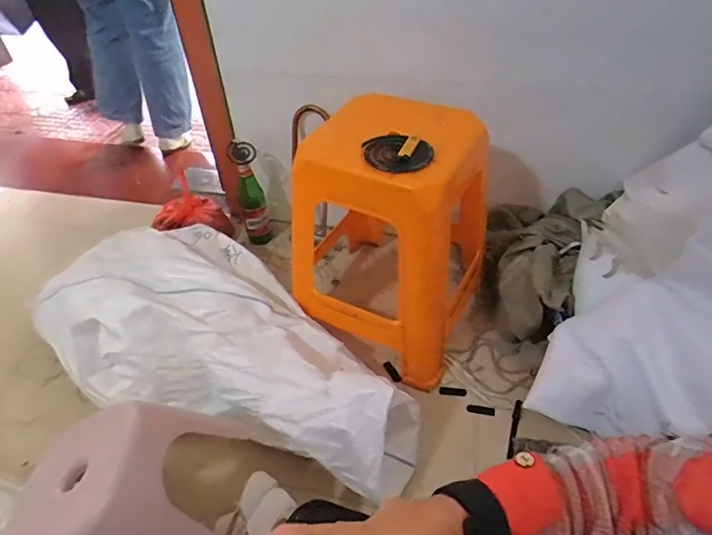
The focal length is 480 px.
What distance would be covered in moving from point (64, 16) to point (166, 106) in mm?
778

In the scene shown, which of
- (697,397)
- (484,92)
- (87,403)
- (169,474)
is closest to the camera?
(697,397)

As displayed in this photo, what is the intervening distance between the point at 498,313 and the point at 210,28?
980 millimetres

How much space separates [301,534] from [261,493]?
0.51 metres

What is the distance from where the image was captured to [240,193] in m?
1.36

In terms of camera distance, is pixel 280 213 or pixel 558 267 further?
pixel 280 213

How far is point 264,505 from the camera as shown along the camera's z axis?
718mm

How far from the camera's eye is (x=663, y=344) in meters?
0.88

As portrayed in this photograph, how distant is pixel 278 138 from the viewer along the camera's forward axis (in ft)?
4.26

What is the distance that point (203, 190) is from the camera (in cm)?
165.2

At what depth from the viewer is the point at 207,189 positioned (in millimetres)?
1651

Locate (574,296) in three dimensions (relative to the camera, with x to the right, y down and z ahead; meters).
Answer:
(0.476, 0.063, 1.050)

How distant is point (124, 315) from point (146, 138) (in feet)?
3.67

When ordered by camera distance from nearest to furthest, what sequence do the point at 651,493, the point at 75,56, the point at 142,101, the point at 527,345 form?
the point at 651,493
the point at 527,345
the point at 142,101
the point at 75,56

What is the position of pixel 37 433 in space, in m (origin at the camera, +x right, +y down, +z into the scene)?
(-0.655, 0.341, 0.989)

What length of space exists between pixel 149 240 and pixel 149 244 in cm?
1.7

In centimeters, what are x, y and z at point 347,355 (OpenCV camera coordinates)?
(-1.7, 18.5, 100.5)

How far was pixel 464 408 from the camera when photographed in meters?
1.03

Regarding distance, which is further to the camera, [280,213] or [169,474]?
[280,213]

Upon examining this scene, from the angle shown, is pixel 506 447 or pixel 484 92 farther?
pixel 484 92

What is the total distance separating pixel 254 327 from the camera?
97.7cm

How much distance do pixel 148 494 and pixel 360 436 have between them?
32.3 centimetres

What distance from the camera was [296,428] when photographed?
0.83m
